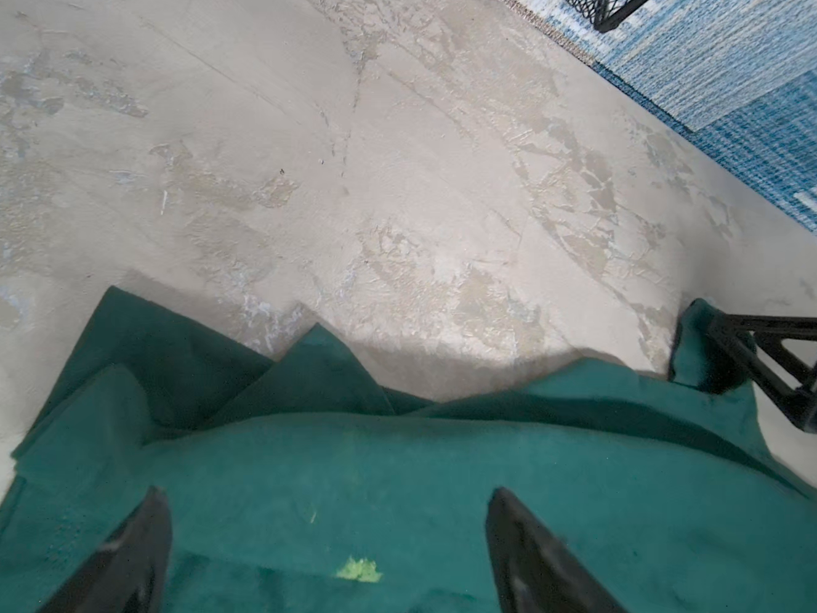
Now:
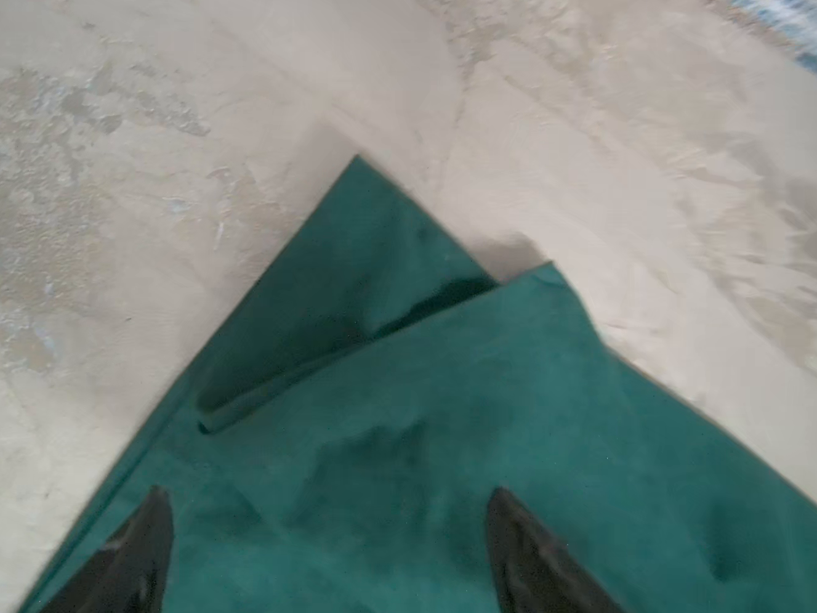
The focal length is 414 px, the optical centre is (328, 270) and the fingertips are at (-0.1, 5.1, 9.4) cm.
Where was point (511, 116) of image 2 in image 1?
[395, 103]
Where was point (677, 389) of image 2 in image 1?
[522, 302]
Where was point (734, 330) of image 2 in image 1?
[557, 259]
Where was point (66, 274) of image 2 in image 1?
[24, 240]
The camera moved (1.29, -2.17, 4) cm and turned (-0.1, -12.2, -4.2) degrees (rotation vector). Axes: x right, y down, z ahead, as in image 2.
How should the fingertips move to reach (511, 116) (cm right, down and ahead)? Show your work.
In image 1: (395, 103)
Lens distortion: small, but non-square pixels can throw off triangulation
Estimated depth ≈ 21.2 cm
Right of the camera ≈ 9.4 cm
Down from the camera ≈ -7.4 cm
Offset = (right, down, depth) - fingertips = (9.4, -7.4, 21.2) - (-0.1, 5.1, 9.4) = (9.5, -12.5, 11.8) cm
Between the fingers? no
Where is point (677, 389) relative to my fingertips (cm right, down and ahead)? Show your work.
In image 1: (522, 302)
Lens distortion: small, but non-square pixels can throw off triangulation
Estimated depth ≈ 19.4 cm
Right of the camera ≈ 16.4 cm
Down from the camera ≈ 5.2 cm
Offset = (right, down, depth) - fingertips = (16.4, 5.2, 19.4) - (-0.1, 5.1, 9.4) = (16.5, 0.1, 10.0) cm
Between the fingers? no
